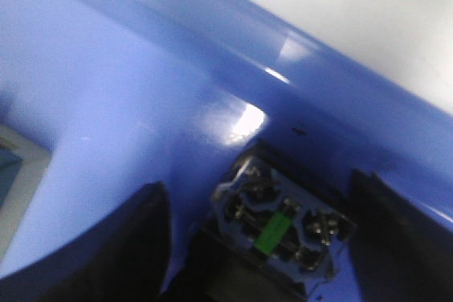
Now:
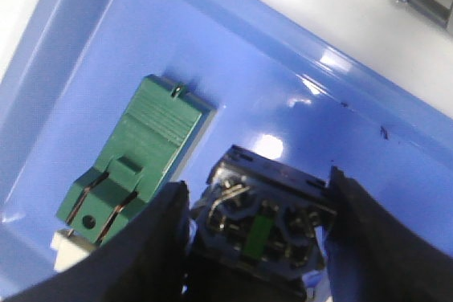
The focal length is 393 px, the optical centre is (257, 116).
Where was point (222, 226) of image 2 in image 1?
moved
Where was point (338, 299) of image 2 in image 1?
on the gripper
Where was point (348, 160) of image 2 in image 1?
hidden
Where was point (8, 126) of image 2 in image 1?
out of view
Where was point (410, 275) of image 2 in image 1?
on the gripper
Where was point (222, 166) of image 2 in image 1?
moved
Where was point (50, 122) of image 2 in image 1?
out of view
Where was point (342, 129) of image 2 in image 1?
hidden
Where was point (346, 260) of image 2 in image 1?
on the gripper
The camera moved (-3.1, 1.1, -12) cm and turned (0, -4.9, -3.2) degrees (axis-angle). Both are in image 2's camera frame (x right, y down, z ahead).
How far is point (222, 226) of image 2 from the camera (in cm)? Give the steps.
Match in image 1: it moved, so can't triangulate
Depth: about 10.8 cm
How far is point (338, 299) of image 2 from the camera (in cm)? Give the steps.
Match in image 1: it moves with the camera, so can't triangulate
Depth: about 10.8 cm
